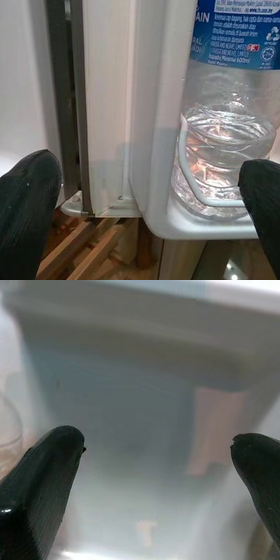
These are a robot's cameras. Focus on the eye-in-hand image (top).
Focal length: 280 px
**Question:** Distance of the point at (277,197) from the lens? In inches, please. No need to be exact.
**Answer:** ~3 in.

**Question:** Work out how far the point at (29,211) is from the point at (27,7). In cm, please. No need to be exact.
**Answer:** ~16 cm.

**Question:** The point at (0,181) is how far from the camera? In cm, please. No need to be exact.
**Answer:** ~7 cm.

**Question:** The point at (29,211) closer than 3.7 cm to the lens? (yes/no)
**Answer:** No.

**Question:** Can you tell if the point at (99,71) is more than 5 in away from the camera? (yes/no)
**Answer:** Yes.

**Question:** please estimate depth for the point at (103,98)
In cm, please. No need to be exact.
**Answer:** ~19 cm.

